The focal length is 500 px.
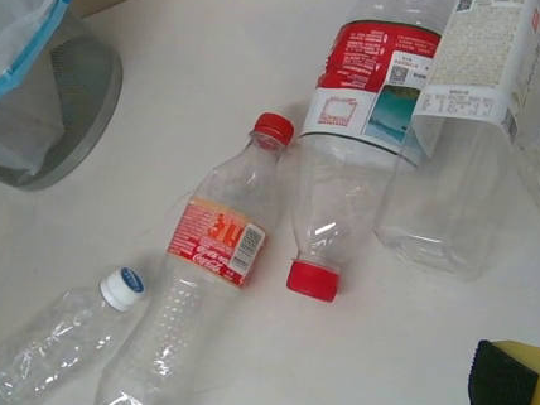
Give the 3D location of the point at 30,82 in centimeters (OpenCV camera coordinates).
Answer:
(-24.0, -12.0, 47.2)

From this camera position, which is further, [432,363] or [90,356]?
[90,356]

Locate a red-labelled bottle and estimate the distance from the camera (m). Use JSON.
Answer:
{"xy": [357, 135], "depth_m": 0.315}

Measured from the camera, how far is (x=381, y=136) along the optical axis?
0.31 metres

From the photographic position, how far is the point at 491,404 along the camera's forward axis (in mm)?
94

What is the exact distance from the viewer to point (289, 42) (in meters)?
0.45

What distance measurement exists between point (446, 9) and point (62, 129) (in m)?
0.39

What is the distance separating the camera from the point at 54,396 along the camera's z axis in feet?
1.39

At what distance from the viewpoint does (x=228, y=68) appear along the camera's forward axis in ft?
1.55

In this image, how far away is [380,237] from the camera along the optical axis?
0.28 metres

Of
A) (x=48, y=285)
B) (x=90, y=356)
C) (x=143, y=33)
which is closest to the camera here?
(x=90, y=356)

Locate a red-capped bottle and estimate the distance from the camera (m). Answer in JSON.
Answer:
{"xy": [199, 261], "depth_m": 0.327}

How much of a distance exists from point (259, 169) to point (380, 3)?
0.465 ft

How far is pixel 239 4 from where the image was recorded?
0.51 m

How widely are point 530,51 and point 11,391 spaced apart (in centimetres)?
44.0

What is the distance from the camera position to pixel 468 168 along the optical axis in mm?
267

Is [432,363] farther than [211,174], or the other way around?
[211,174]

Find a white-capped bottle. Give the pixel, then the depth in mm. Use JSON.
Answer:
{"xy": [61, 337], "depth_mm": 387}

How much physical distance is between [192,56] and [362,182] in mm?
264

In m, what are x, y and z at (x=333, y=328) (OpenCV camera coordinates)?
(0.040, 0.081, 0.326)

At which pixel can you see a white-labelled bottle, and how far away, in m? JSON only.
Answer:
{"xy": [464, 110], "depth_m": 0.264}
